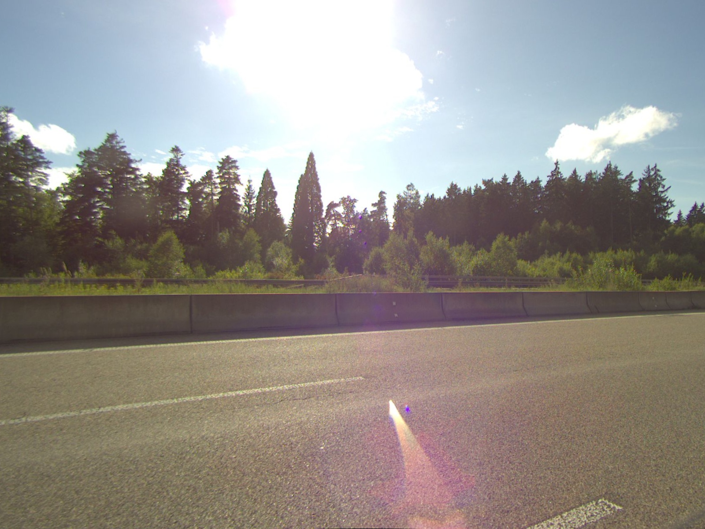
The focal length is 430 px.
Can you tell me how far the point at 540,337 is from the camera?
9.50m

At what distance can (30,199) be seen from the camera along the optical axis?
67867mm

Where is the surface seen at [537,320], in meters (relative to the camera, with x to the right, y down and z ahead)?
(5.48, 1.58, 12.58)

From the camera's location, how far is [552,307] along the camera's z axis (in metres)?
15.1

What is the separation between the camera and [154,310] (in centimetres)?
927

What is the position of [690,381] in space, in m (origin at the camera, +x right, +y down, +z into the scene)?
(4.75, 1.57, 5.88)

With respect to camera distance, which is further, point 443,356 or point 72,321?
point 72,321

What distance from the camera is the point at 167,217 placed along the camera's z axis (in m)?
71.9

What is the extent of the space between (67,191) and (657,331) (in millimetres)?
76051

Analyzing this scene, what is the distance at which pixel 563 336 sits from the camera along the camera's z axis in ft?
31.9

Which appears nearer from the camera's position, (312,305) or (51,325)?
(51,325)

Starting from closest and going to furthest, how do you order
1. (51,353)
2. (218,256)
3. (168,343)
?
(51,353) → (168,343) → (218,256)

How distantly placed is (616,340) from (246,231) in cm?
6703

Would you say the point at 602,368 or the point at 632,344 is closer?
the point at 602,368

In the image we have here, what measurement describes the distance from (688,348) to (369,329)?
21.4 feet

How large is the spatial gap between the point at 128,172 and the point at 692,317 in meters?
73.5

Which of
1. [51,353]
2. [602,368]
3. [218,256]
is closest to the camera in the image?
[602,368]

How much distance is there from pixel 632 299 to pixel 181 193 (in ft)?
227

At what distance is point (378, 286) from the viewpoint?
40.8ft

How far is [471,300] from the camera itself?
531 inches

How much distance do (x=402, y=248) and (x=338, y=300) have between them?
3039 cm

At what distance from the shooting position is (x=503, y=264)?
53887mm

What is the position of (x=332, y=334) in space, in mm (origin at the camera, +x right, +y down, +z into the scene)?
(-419, 1480, 9577)
